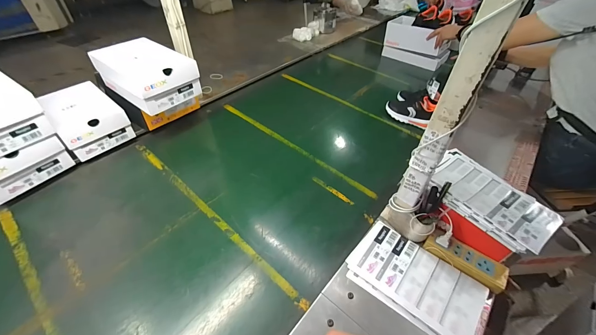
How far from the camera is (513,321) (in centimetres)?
108.4

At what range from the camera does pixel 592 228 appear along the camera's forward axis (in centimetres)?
149.0

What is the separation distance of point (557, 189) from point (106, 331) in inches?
54.65

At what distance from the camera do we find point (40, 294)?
52.9 cm

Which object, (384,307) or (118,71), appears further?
(118,71)

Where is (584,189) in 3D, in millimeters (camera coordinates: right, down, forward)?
(1014, 79, 924)

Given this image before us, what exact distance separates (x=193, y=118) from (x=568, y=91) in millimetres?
1281

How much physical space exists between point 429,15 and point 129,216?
59.99 inches

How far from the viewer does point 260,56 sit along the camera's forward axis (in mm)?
1235

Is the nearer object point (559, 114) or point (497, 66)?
point (559, 114)

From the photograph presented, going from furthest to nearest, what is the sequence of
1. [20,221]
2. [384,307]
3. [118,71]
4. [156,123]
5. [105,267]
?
[156,123] > [118,71] > [20,221] > [105,267] > [384,307]

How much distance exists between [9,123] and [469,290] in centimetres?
106.0

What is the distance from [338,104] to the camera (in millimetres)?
1066

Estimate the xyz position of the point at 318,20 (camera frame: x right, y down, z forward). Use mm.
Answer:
(120, -860, 1526)

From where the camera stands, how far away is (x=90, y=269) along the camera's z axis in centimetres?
56.7

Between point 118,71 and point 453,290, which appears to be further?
point 118,71

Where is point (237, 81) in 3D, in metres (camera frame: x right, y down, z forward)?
(-0.260, -0.370, 1.122)

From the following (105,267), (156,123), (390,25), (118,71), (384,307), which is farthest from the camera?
(390,25)

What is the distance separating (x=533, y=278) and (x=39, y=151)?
6.347ft

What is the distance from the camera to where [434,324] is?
0.474 metres

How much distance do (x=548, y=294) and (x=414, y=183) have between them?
49.77 inches

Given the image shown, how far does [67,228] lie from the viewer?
2.073ft

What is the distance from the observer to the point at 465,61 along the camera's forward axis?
36.3 cm
